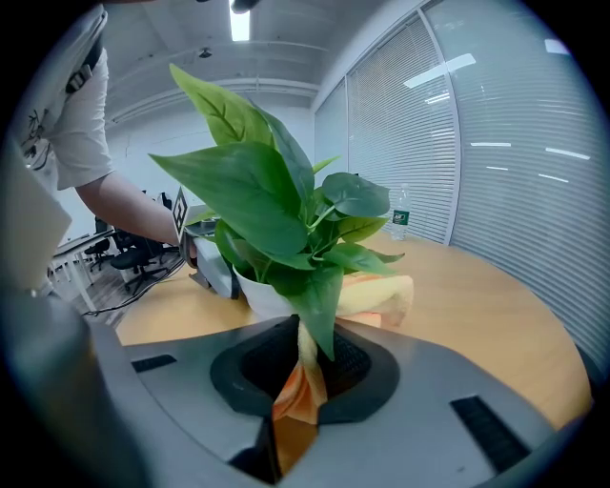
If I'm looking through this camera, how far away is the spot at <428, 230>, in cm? 71.7 centimetres
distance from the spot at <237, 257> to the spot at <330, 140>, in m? 2.202 metres
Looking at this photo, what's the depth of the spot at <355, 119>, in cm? 118.4 centimetres
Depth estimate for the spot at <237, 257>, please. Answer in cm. 11.8 centimetres
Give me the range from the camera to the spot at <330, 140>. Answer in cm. 174.5 centimetres
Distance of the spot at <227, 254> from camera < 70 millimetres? No
